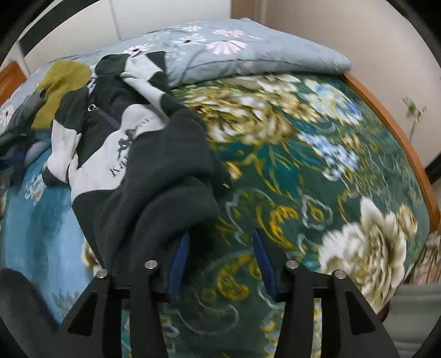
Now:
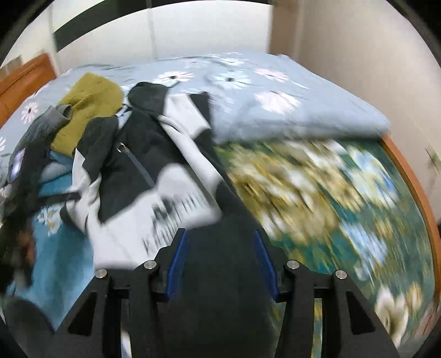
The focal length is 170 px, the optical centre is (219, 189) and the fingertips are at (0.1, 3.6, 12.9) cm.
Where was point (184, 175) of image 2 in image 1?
[143, 108]
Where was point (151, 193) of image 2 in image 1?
[117, 131]
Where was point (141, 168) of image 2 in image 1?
[108, 118]
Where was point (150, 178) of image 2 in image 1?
[116, 122]
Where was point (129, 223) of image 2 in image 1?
[98, 158]
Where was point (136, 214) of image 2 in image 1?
[104, 150]
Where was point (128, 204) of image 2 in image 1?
[99, 147]
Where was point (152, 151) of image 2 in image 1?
[116, 101]
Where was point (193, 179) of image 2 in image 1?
[150, 109]
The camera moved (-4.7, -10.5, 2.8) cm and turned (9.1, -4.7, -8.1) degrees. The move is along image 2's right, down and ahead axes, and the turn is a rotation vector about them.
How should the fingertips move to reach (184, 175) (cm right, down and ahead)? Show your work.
Match in image 1: (143, 108)
Lens distortion: too large to triangulate
Depth by eye ≈ 29.5 cm
Right of the camera = (x − centre x) × depth / focal length = (184 − 219) × 29.5 / 170 = -6.1 cm
Down from the camera = (y − centre y) × depth / focal length = (175 − 189) × 29.5 / 170 = -2.4 cm
From the fingertips = (right, down, depth) − fingertips = (-6.1, -2.4, 29.5) − (0.1, 3.6, 12.9) = (-6.2, -6.0, 16.6) cm
Would the fingertips close on that exact spot? no
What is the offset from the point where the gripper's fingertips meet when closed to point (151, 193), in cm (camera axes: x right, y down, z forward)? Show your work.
Match in image 1: (117, 131)
Lens distortion: too large to triangulate
Depth by eye ≈ 28.5 cm
Right of the camera ≈ -12.0 cm
Down from the camera ≈ 0.8 cm
From the fingertips = (right, down, depth) − fingertips = (-12.0, 0.8, 28.5) − (0.1, 3.6, 12.9) = (-12.1, -2.8, 15.6) cm
Would the fingertips close on that exact spot? no
